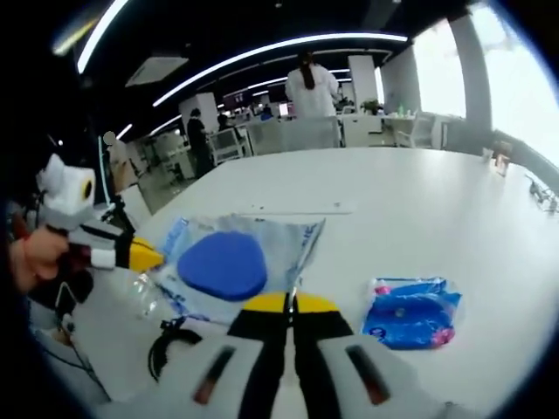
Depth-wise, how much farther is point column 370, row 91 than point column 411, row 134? 2.15 m
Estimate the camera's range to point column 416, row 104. 2.92 m
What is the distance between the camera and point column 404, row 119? 2.19 m
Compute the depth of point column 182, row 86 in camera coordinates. 3.46 m
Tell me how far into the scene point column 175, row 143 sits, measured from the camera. 4.81 m
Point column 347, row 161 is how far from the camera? 0.70 m
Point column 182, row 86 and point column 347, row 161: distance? 5.20 m
